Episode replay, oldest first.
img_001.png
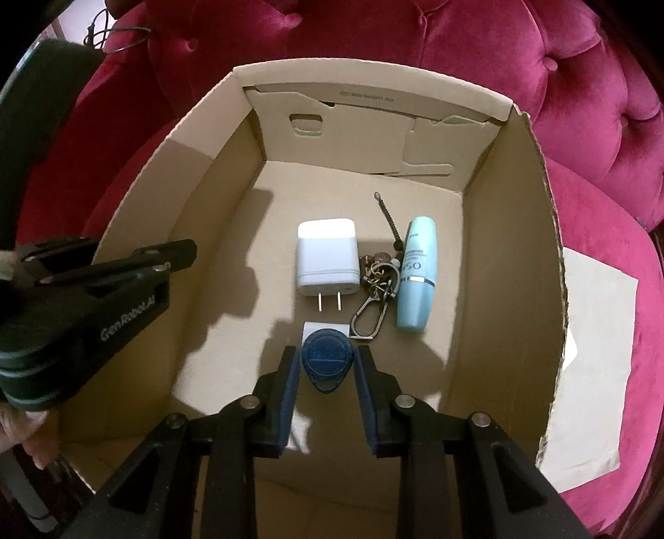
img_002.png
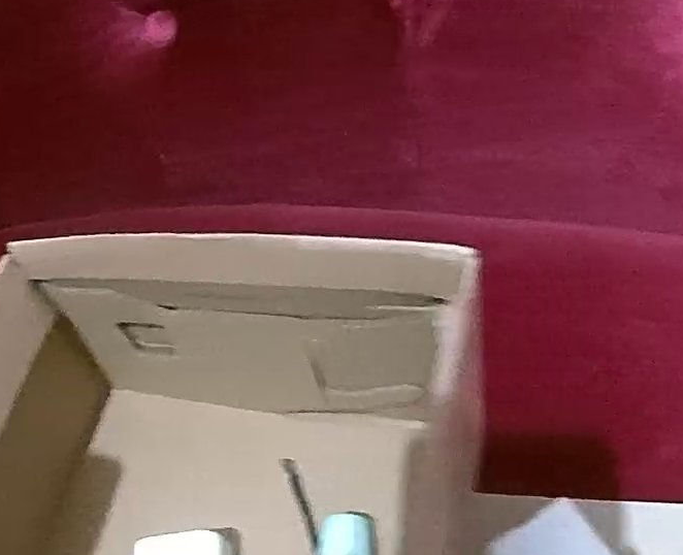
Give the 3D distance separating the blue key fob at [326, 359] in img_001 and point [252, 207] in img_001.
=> Approx. 16.7 cm.
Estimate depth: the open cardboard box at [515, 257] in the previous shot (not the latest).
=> Approx. 11.3 cm.
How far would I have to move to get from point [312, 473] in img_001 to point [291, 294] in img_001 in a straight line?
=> Approx. 13.9 cm.
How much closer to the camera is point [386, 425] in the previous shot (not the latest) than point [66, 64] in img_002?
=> 36.3 cm.
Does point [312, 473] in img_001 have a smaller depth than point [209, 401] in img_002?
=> Yes.
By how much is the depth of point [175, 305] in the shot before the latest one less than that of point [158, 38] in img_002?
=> 24.0 cm.
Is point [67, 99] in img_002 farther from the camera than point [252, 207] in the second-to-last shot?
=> Yes.
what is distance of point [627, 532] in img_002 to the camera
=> Approx. 23.1 cm.
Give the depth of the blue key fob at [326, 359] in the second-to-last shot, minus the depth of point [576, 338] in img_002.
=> -18.6 cm.
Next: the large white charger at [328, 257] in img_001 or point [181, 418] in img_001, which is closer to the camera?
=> Point [181, 418] in img_001.
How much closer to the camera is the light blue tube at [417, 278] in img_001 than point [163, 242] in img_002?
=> 7.7 cm.
